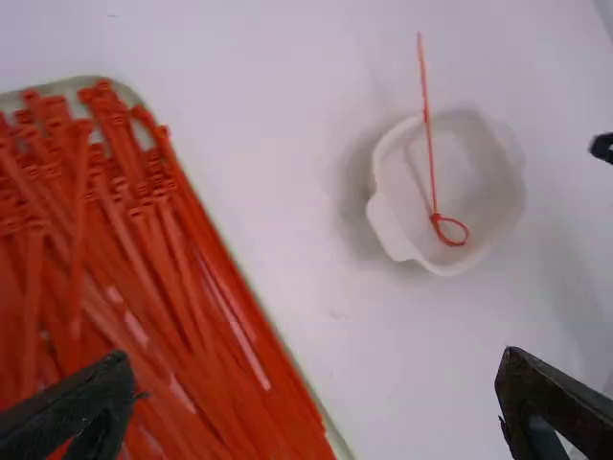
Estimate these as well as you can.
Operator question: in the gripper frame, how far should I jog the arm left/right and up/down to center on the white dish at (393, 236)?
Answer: right by 6cm / down by 6cm
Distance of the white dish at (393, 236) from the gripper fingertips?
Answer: approx 22cm
